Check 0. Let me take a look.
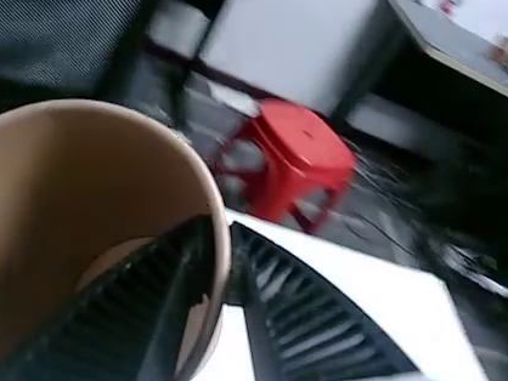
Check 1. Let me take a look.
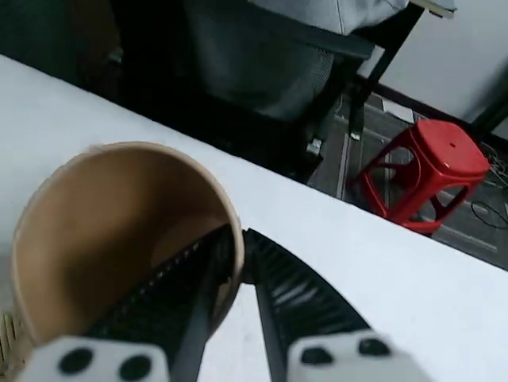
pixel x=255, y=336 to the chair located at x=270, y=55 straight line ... 0.47 meters.
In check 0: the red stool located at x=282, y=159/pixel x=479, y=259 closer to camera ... The red stool located at x=282, y=159.
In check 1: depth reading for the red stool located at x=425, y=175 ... 1.32 meters.
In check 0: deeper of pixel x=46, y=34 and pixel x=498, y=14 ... Pixel x=498, y=14.
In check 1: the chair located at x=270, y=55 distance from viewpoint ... 0.65 meters.
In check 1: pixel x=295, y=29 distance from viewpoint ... 0.56 meters.
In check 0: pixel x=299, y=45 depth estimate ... 2.14 meters.
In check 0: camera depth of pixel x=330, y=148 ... 1.46 meters.
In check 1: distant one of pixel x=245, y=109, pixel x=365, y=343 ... Pixel x=245, y=109.
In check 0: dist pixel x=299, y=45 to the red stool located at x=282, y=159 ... 0.91 meters.
